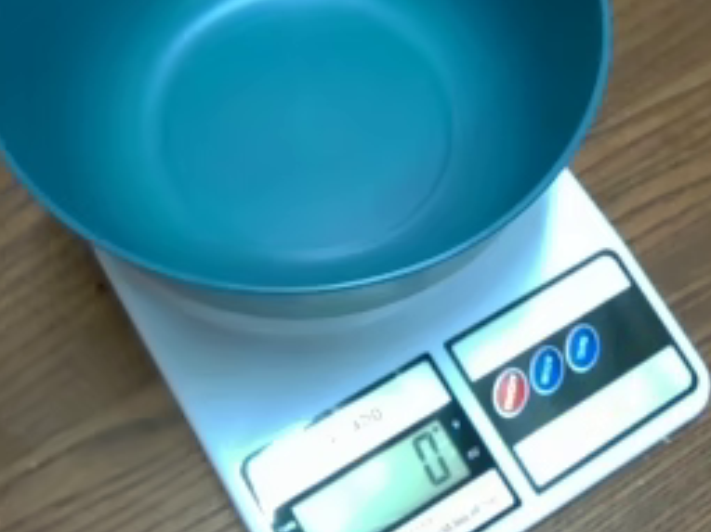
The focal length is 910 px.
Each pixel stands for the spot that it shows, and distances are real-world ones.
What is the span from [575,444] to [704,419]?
2.08 inches

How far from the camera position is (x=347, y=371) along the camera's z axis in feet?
0.929

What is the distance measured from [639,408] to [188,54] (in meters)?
0.186

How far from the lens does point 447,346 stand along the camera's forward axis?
0.940ft

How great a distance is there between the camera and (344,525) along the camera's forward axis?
0.268m

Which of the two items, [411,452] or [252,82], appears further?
[252,82]

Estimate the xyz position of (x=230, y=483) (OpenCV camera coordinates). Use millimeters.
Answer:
(-36, 64, 271)

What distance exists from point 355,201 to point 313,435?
0.074 meters

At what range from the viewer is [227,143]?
0.296m

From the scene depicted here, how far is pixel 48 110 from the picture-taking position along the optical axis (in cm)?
26.1

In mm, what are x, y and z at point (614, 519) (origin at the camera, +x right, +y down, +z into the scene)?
(84, 82, 284)

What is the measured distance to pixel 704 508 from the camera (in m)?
0.285

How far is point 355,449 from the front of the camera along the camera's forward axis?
27.5 cm

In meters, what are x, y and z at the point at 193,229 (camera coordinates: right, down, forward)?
(-0.048, -0.011, 0.283)

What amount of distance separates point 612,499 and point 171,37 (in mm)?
208

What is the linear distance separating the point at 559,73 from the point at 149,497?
0.592 feet

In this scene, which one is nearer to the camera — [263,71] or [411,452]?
[411,452]

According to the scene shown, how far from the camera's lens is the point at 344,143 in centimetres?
29.8

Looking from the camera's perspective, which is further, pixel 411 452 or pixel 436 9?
pixel 436 9

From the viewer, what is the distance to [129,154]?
0.940 feet

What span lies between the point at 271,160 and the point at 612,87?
0.145 meters
